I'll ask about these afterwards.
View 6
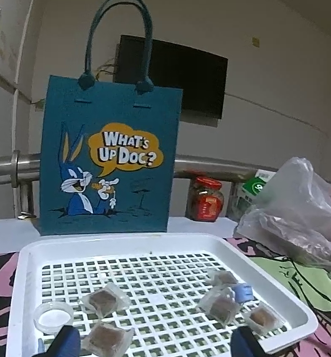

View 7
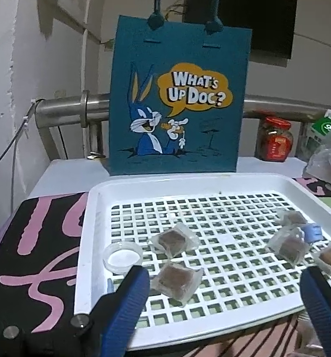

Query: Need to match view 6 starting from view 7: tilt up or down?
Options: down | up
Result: up
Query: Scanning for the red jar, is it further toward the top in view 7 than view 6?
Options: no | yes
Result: yes
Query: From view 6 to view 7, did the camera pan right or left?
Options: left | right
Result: left
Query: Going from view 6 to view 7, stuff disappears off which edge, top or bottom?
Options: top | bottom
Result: top
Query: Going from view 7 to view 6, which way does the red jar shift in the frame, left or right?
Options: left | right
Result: left
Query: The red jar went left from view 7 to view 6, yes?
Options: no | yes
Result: yes
